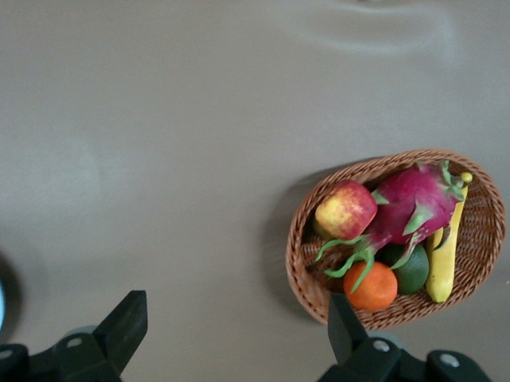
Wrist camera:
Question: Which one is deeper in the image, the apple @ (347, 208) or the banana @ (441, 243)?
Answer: banana

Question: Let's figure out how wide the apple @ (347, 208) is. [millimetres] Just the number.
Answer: 59

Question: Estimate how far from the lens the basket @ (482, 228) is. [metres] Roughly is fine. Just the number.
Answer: 0.48

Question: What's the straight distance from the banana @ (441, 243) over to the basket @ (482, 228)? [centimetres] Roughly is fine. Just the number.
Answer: 12

